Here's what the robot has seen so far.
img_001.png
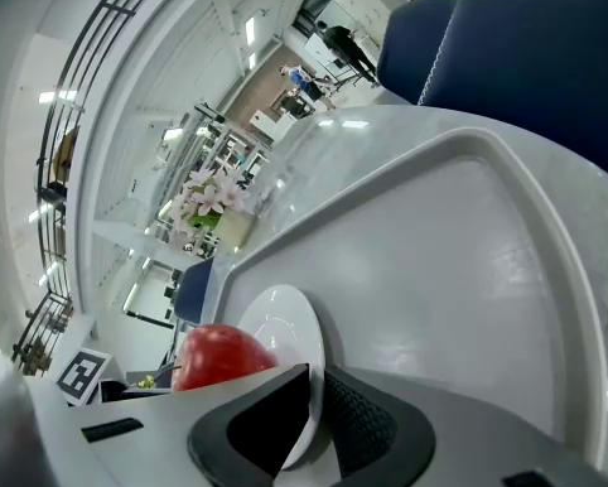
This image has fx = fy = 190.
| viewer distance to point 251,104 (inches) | 224.8 |
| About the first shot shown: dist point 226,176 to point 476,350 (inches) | 19.5 |
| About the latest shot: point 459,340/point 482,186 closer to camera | point 459,340 |
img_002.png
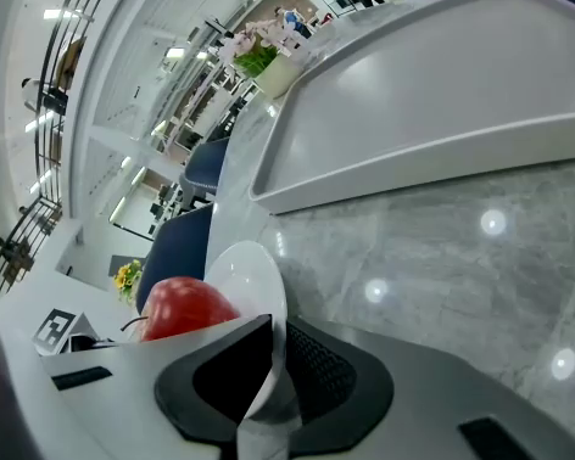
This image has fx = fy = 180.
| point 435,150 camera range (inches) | 3.1 |
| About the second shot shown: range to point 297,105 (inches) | 10.3 |
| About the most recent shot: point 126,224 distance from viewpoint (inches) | 218.8 |
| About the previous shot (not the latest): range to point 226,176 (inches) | 16.9 |
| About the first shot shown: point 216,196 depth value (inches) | 15.8 |
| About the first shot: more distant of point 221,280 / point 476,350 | point 221,280 |
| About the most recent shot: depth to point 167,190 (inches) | 240.3 |
